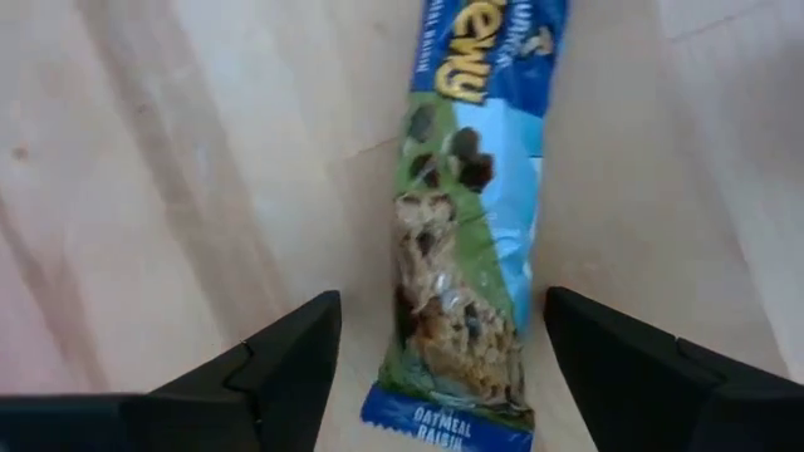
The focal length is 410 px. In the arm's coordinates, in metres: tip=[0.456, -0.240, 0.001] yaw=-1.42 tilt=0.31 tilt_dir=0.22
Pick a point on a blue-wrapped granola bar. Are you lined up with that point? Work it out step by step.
Blue-wrapped granola bar: at (471, 226)
Spot straight below the gripper: (442, 301)
Offset right in the picture ≈ 0.004 m
Offset up in the picture ≈ 0.022 m
Picture right, in the arm's axes = (cos(yaw), sin(yaw)) = (cos(-1.42), sin(-1.42)) = (0.150, -0.989)
Picture up, in the arm's axes = (-sin(yaw), cos(yaw)) = (0.989, 0.150)
Move = offset right * picture right + offset up * picture up = 0.004 * (0.150, -0.989) + 0.022 * (0.989, 0.150) = (0.022, -0.001) m
Target = tip + move = (0.456, -0.240) + (0.022, -0.001) = (0.478, -0.241) m
Distance to move = sqrt(0.022^2 + (-0.001)^2) = 0.022 m
Lined up (within 0.02 m)? 0.022 >= 0.02, so no
